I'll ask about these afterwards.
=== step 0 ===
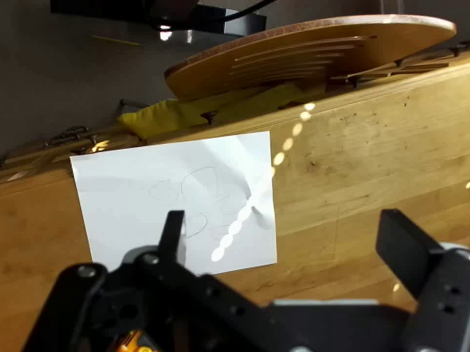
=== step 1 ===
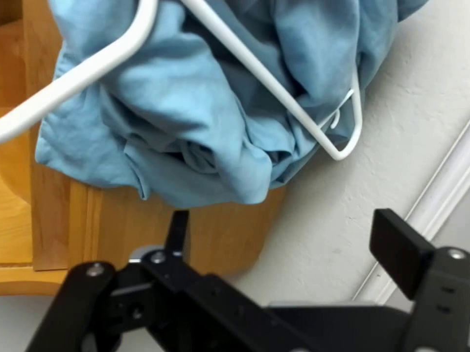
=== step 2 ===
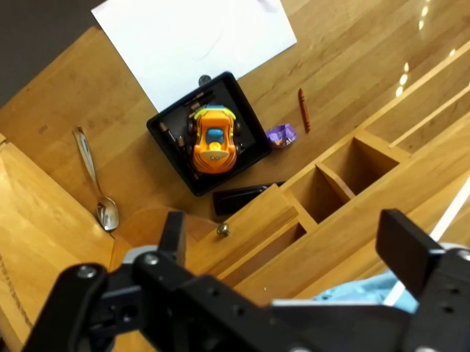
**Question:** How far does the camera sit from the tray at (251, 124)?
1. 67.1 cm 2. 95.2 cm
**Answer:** 1

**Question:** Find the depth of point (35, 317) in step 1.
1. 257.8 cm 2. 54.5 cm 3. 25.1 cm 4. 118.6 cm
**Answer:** 4

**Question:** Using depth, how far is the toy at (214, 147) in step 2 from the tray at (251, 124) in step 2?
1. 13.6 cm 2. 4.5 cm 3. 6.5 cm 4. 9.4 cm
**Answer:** 4

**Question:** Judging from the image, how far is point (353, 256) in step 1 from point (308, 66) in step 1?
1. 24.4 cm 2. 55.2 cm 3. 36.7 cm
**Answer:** 1

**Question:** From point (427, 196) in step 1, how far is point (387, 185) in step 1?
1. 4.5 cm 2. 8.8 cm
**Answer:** 1

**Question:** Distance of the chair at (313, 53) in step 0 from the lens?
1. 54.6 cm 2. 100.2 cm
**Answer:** 1

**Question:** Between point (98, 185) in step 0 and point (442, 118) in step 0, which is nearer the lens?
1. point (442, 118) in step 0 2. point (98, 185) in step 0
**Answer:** 2

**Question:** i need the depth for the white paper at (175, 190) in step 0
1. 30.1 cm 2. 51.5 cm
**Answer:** 2

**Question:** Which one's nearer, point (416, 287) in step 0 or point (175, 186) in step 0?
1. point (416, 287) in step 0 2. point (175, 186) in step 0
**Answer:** 1

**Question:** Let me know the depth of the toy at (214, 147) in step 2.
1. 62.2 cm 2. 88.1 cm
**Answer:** 1

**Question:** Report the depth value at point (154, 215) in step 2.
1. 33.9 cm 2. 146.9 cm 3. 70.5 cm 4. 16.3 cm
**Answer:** 3

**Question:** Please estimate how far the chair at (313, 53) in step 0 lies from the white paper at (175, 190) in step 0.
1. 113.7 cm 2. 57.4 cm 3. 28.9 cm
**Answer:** 3

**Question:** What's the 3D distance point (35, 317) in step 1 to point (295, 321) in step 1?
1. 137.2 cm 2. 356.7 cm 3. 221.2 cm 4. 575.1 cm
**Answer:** 1

